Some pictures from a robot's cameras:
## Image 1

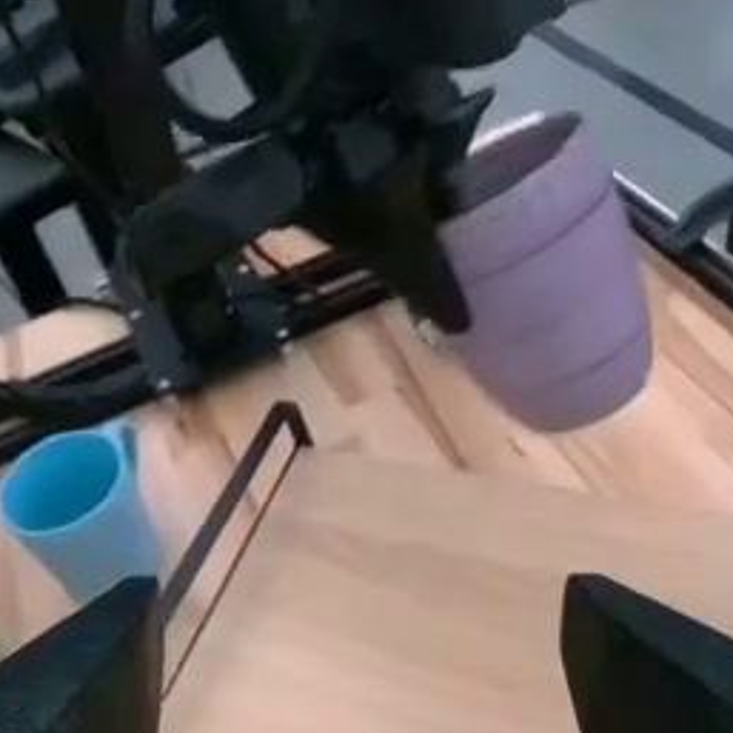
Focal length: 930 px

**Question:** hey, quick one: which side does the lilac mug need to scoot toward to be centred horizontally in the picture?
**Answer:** left

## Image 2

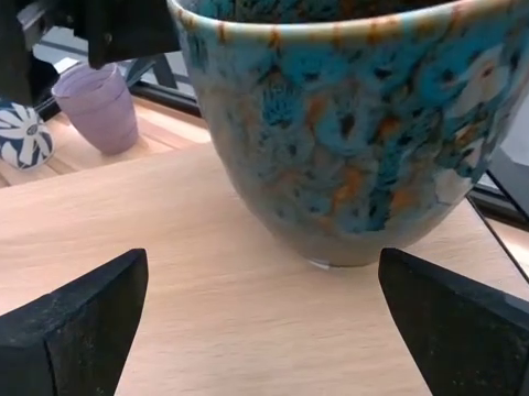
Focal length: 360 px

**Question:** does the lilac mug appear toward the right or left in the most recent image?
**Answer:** left

